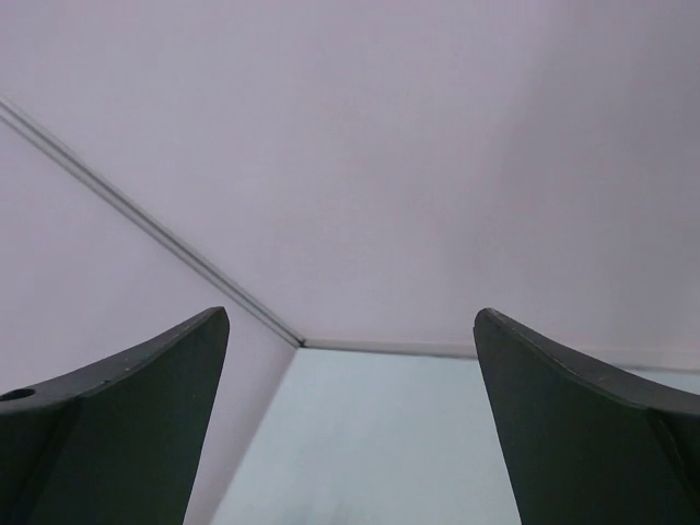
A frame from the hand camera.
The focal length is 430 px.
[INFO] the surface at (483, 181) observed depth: 484 millimetres
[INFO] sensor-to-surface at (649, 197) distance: 419 millimetres
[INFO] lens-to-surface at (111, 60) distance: 567 millimetres
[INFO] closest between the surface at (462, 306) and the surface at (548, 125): the surface at (548, 125)
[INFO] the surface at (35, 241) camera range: 777 millimetres
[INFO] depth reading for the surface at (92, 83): 622 millimetres
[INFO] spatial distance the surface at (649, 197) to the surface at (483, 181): 162 millimetres
